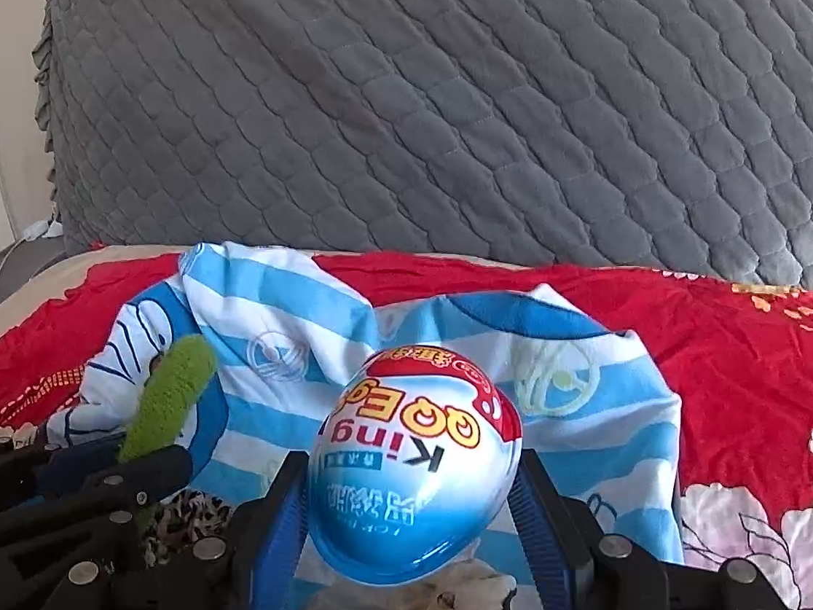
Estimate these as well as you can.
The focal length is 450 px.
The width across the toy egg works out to 4 cm.
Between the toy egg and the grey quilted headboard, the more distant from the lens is the grey quilted headboard.
